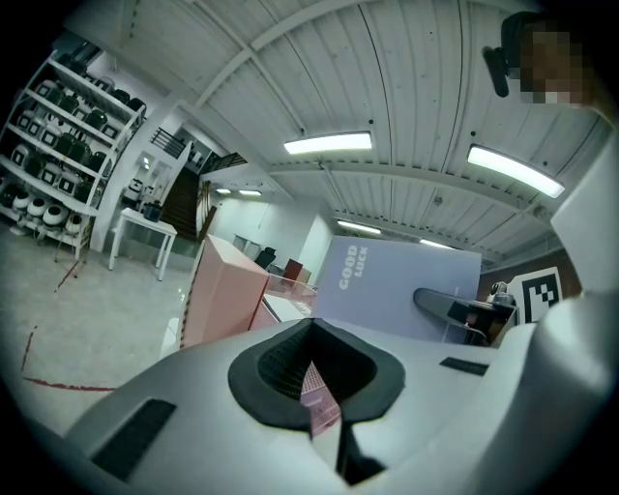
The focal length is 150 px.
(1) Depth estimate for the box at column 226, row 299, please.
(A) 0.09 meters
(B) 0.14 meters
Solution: B
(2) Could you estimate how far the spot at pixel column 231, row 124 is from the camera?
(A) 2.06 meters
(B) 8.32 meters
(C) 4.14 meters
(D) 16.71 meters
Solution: A
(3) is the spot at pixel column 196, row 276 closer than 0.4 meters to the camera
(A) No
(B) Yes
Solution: B
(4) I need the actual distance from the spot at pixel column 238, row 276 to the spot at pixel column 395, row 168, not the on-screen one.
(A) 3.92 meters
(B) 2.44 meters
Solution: B
